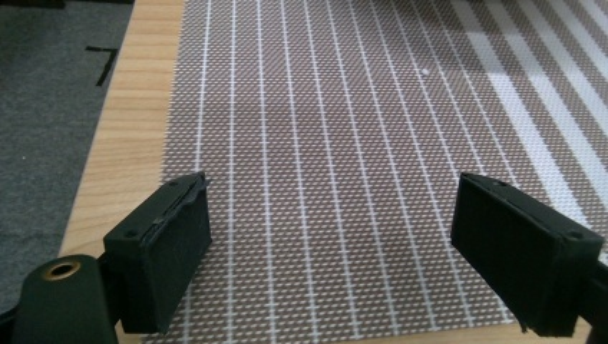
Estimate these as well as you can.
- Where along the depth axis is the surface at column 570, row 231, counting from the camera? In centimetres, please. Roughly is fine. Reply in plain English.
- The surface at column 570, row 231 is at a depth of 6 cm.
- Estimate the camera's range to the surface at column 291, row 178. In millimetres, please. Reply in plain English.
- From the lens, the surface at column 291, row 178 is about 118 mm away.
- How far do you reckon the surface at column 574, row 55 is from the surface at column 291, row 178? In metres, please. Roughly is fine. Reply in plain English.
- Taking depth into account, the surface at column 574, row 55 and the surface at column 291, row 178 are 0.18 m apart.
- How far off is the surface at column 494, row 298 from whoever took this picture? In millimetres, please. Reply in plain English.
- Along the camera's viewing axis, the surface at column 494, row 298 is 104 mm out.
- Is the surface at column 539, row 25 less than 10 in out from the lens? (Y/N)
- Y
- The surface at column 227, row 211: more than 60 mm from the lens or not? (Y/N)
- Y
